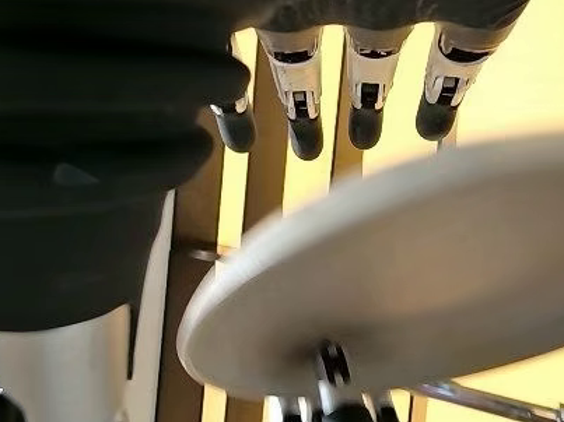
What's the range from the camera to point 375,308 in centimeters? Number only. 17.6
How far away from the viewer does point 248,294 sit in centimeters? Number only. 14.6
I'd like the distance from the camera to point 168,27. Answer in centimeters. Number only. 5.7
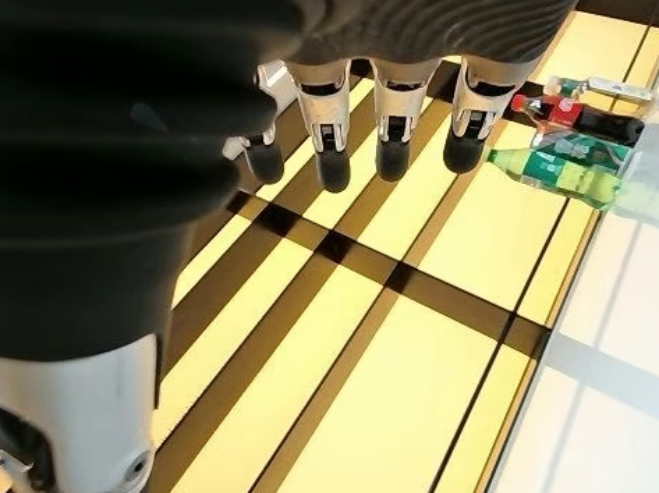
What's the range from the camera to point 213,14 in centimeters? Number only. 5.5
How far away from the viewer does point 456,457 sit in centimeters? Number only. 57.7
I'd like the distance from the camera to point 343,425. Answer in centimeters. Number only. 63.6
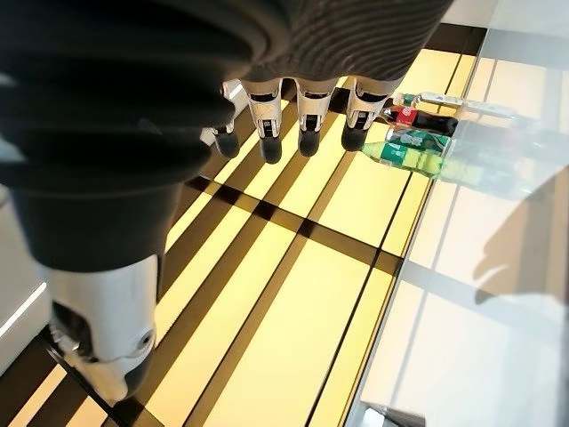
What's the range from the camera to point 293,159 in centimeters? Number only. 92.4
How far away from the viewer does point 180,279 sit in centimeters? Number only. 78.3
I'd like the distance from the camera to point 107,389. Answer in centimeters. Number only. 7.7
